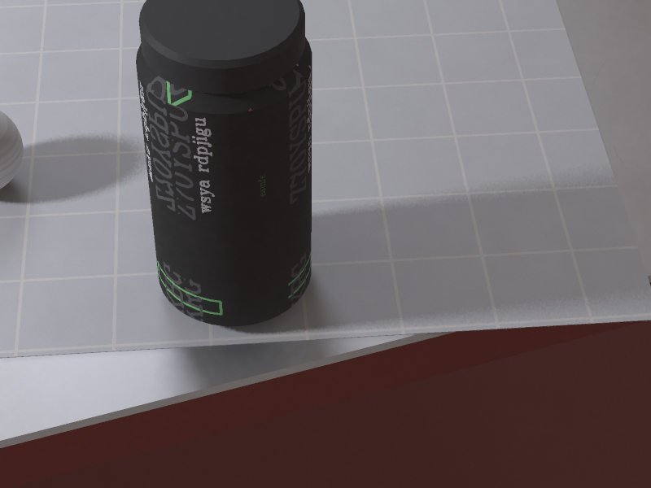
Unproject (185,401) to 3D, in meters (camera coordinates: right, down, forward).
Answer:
(-0.055, 0.062, 0.570)

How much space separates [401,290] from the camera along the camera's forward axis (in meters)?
0.61

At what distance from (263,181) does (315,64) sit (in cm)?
19.4

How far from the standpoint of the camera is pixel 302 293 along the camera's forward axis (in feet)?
1.96

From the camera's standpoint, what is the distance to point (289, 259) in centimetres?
57.4

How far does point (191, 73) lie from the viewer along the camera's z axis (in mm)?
500

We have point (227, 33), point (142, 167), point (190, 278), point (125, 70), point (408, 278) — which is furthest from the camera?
point (125, 70)

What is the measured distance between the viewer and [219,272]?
0.56 m

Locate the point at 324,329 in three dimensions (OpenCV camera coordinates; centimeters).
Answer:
(-0.1, 3.5, 59.4)

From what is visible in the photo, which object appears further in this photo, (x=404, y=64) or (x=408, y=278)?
(x=404, y=64)

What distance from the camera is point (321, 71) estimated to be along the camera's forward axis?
0.71 metres

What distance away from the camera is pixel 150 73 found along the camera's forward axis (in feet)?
1.70

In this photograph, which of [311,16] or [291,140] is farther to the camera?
[311,16]

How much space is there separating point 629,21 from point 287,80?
0.950ft

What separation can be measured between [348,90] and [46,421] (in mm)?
234

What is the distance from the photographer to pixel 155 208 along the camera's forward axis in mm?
564

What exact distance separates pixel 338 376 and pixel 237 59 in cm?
15.4
